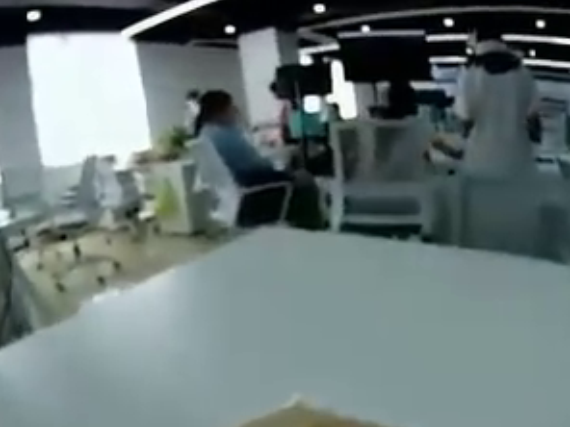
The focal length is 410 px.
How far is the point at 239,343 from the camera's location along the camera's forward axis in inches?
18.87

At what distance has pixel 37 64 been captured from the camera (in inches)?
161.36

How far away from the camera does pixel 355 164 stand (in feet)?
6.091

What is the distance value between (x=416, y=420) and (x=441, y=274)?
0.368 m

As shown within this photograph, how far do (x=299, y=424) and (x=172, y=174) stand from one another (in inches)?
146.62

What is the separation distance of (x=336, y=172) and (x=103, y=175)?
9.254 feet

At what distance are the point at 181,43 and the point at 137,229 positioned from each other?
125.03 inches

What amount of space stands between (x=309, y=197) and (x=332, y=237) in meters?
1.598

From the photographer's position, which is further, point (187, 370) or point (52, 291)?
point (52, 291)

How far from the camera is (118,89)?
16.666 ft

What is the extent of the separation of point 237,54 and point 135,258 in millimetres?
4288

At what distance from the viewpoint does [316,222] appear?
8.415 ft

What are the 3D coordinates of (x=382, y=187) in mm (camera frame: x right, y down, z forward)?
(450, -126, 1855)

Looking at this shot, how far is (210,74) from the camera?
615.5cm

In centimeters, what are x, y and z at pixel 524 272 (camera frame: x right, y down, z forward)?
(42.5, 8.5, 62.4)

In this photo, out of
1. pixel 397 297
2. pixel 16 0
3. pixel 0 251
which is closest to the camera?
pixel 397 297

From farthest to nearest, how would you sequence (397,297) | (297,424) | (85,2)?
(85,2)
(397,297)
(297,424)

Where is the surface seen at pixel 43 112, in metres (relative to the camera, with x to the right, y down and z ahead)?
(-2.832, -1.329, 4.216)

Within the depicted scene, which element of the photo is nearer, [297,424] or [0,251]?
[297,424]

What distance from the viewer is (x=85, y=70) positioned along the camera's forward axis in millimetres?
4657

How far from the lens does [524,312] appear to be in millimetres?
492

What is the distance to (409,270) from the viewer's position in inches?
26.57

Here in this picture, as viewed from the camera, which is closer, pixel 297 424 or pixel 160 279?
pixel 297 424
